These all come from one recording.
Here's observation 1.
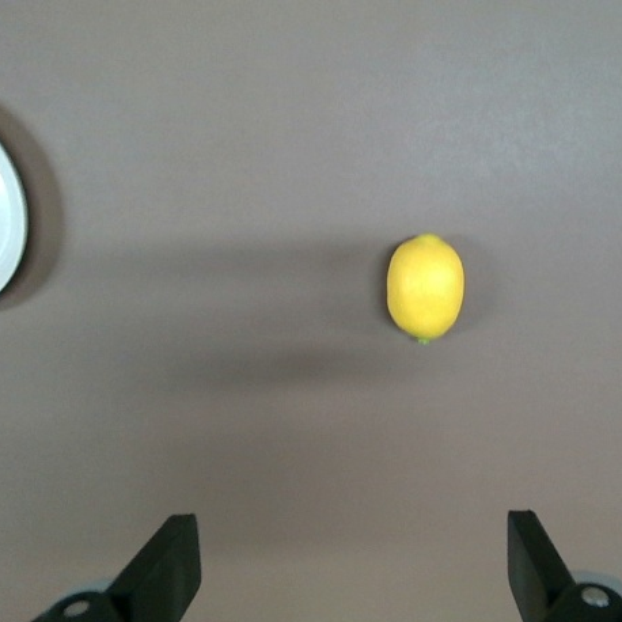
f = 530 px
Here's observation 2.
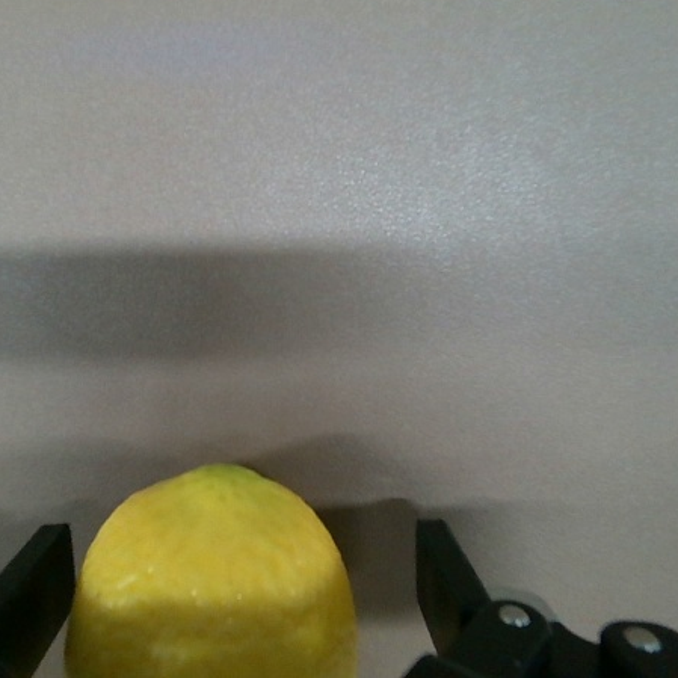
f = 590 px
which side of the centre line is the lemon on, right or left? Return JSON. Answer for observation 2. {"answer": "left"}
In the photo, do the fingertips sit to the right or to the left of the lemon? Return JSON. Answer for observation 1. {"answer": "left"}
